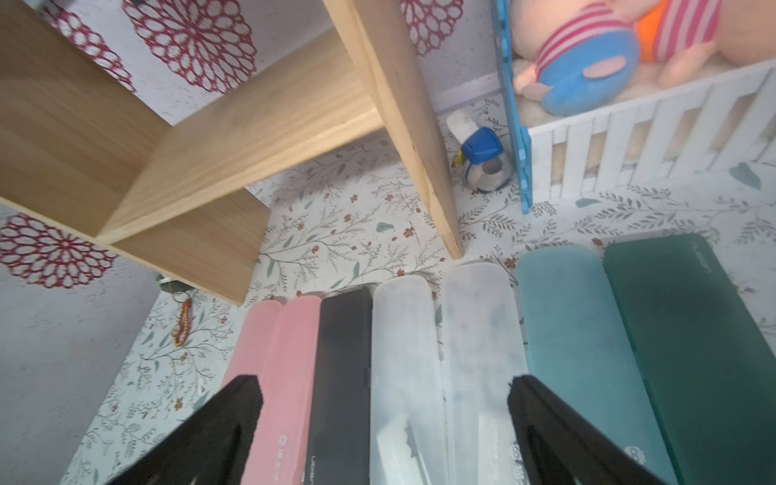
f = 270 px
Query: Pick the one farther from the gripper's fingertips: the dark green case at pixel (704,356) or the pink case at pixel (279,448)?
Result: The pink case.
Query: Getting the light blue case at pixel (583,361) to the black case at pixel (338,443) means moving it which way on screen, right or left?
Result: Left.
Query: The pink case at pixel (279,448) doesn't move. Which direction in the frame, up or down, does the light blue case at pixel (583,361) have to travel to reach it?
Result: Down.
